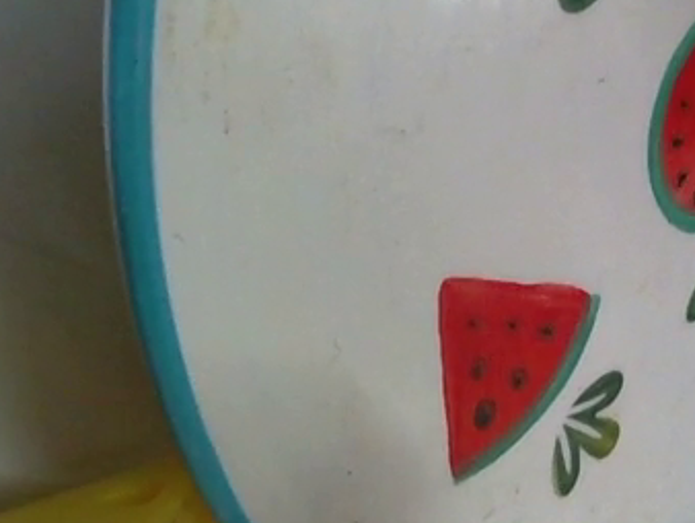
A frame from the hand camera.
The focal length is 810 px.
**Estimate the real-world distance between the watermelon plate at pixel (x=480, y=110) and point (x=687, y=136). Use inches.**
1.8 inches

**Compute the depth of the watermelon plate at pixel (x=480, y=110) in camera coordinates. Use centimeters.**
9.9 centimeters

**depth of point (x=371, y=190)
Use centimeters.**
9.5 centimeters

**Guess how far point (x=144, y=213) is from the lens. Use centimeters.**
7.0 centimeters

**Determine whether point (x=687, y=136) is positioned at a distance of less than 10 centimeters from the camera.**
nope

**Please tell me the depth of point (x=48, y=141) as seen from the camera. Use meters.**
0.080 meters

